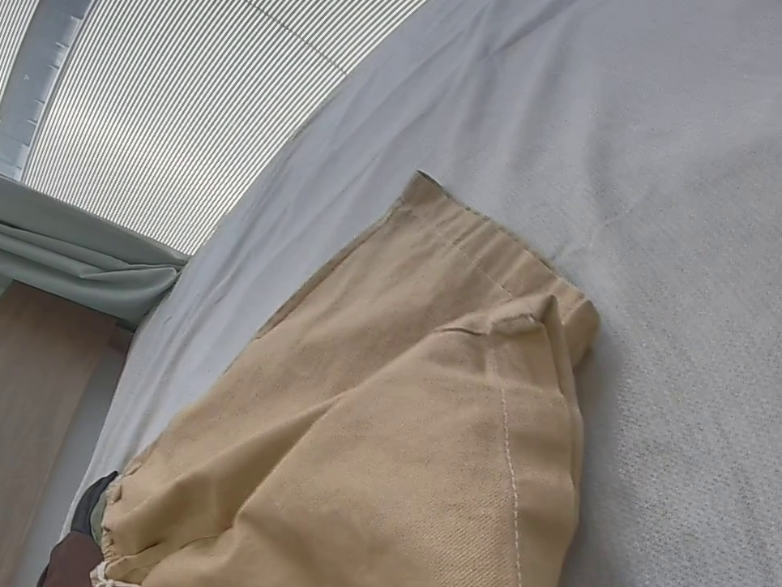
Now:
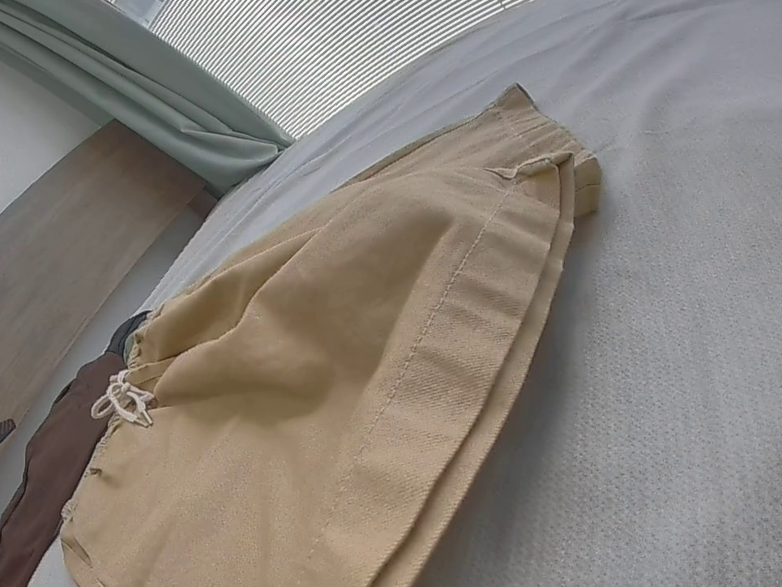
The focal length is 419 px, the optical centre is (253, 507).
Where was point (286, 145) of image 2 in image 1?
[182, 264]
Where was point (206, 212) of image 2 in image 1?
[125, 348]
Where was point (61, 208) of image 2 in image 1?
out of view
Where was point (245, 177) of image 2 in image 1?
[152, 306]
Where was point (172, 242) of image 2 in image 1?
[101, 385]
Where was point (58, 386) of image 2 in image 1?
[32, 570]
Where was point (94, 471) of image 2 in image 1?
out of view
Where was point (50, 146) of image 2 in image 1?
out of view
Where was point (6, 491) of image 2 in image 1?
out of view
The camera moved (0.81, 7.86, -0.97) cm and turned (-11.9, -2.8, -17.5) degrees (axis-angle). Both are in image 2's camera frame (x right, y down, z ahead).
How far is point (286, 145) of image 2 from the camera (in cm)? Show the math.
Match in image 1: (182, 264)
Lens distortion: too large to triangulate
Depth ≈ 100.6 cm
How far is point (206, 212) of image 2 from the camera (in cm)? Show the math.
Match in image 1: (125, 348)
Lens distortion: too large to triangulate
Depth ≈ 121.4 cm
